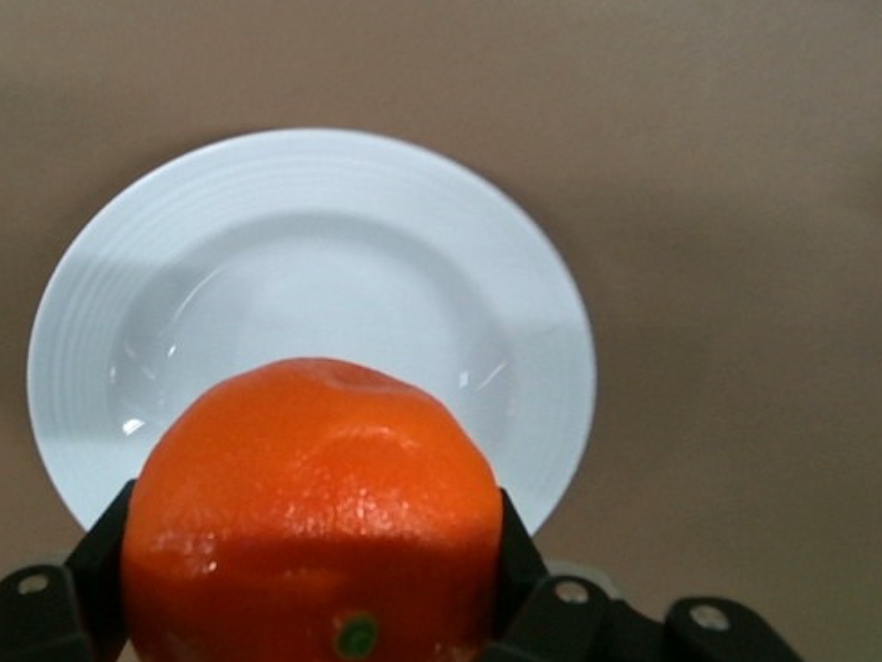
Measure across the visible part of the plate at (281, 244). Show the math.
Physical size ≈ 20.7 cm
Opposite edges: (35, 327), (589, 329)
Apparent size = √((589 − 35)² + (329 − 327)²) = 554 px
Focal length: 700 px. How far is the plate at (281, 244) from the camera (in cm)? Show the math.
Distance from the camera = focal length × physical size ÷ apparent size = 700 × 20.7 ÷ 554 = 26.2 cm
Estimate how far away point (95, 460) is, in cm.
27.9
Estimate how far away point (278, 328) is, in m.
0.287
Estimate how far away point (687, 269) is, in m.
0.290
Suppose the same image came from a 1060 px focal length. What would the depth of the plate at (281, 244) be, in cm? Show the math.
Distance from the camera = focal length × physical size ÷ apparent size = 1060 × 20.7 ÷ 554 = 39.6 cm
